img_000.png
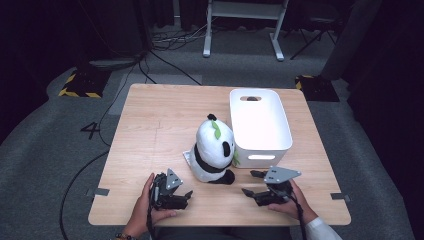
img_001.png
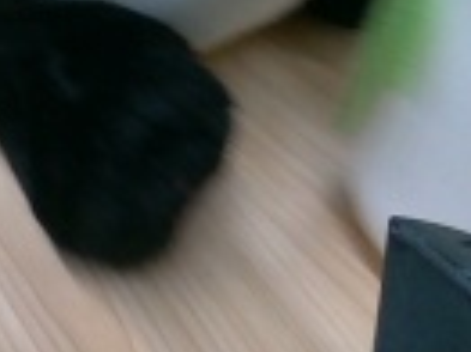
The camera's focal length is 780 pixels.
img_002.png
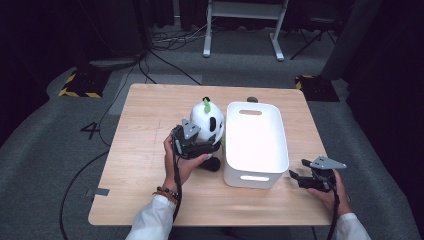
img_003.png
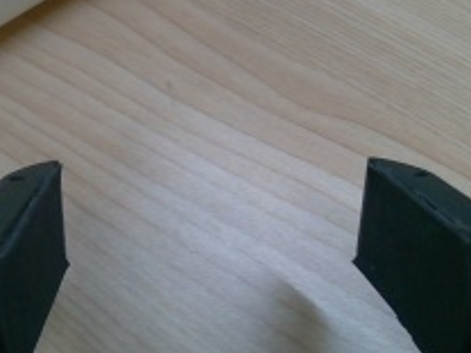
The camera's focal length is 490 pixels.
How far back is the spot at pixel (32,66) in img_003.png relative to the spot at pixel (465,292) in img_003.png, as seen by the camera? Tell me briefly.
Looks like 2.7 in.
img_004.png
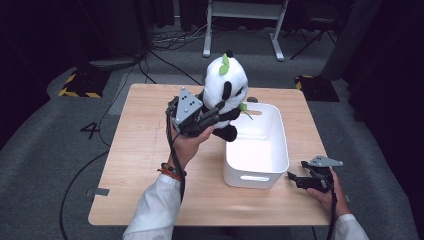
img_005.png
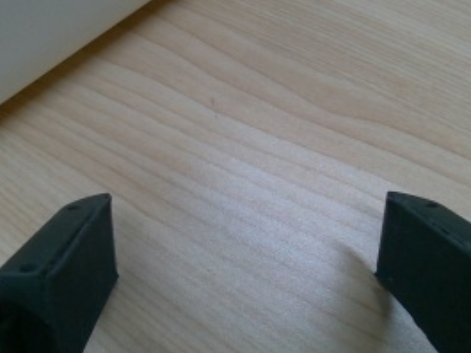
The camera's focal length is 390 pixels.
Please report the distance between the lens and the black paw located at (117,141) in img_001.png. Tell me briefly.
The camera is 6.3 in from the black paw located at (117,141) in img_001.png.
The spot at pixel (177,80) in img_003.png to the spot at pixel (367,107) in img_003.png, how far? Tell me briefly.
Somewhere around 2.4 in.
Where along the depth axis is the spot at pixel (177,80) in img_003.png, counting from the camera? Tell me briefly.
About 6.0 in from the camera.
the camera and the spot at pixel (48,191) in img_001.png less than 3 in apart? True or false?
false
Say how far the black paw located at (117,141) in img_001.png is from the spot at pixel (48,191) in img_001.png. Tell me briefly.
Around 0.8 in.
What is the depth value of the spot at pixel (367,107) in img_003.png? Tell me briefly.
Maybe 6.4 in.
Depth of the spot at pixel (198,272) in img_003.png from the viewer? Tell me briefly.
Depth: 4.8 in.
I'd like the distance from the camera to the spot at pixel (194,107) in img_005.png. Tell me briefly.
I'd estimate 5.4 in.
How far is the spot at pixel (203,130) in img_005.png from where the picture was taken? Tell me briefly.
Depth: 5.2 in.
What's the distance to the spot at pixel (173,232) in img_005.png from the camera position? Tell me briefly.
It's roughly 4.4 in from the lens.
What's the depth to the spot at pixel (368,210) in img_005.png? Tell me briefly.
The spot at pixel (368,210) in img_005.png sits about 4.8 in away.
